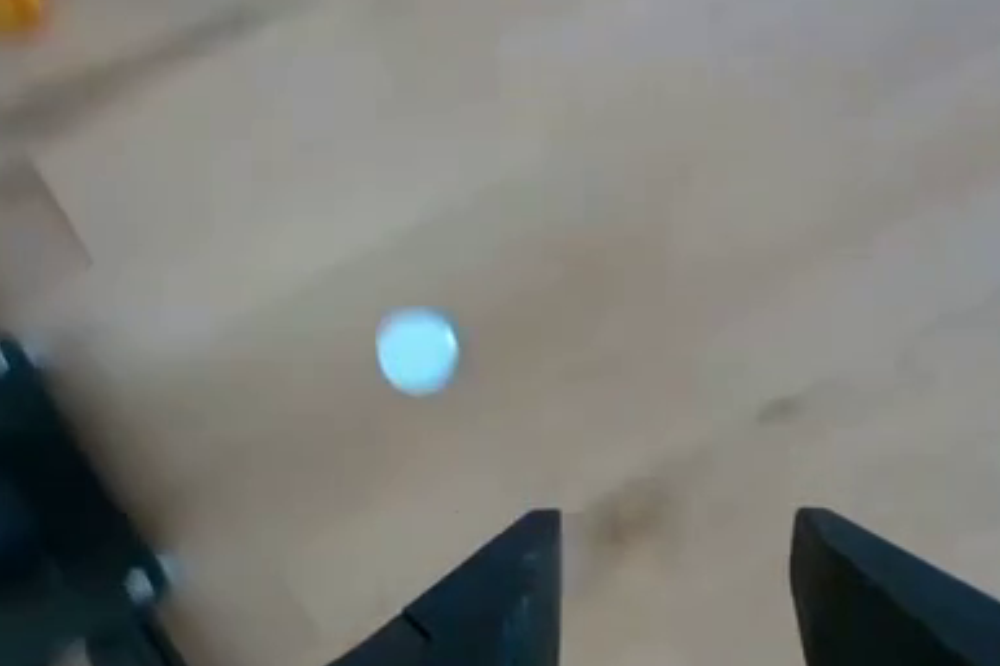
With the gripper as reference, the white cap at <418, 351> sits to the left.
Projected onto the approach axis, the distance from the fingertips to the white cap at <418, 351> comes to 19 centimeters.
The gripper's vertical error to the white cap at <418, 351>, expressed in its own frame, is 3 centimeters down.
